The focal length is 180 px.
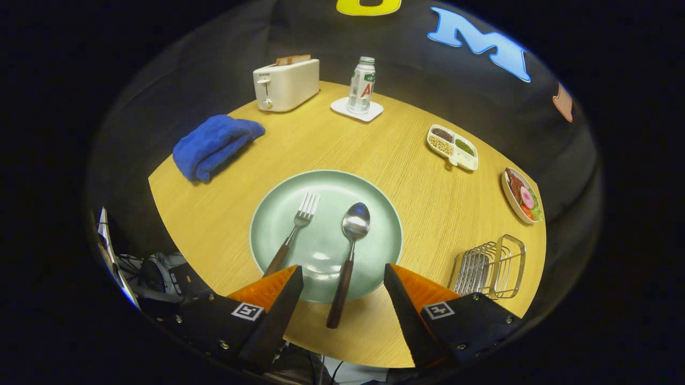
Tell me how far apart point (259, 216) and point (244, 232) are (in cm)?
4.6

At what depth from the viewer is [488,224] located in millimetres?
273

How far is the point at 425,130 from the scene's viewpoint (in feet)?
1.35

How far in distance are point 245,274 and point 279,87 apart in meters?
0.44

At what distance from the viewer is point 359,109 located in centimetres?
38.3

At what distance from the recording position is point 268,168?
28.7cm

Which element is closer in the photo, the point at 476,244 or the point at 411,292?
the point at 411,292

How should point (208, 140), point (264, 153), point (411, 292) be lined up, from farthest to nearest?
point (264, 153)
point (208, 140)
point (411, 292)

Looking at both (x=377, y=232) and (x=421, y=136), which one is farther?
(x=421, y=136)

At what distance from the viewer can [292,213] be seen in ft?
0.78

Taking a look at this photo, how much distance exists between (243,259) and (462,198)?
1.327 ft

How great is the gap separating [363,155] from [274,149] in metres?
0.17

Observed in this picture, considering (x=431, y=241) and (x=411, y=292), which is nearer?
(x=411, y=292)

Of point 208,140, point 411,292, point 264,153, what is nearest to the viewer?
point 411,292

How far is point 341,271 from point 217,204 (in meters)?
0.23

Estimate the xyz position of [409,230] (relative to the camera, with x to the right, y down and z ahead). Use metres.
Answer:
(0.096, 0.054, 0.254)

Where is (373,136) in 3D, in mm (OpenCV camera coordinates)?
(59, -162, 364)

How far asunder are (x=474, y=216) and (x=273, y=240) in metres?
0.36

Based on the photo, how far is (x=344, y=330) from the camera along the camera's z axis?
0.551ft

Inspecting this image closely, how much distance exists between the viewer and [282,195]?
24.2 cm

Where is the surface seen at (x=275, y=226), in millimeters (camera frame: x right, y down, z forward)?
(-98, 42, 225)

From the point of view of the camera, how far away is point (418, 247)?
241 mm

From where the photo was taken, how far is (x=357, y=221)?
9.18 inches
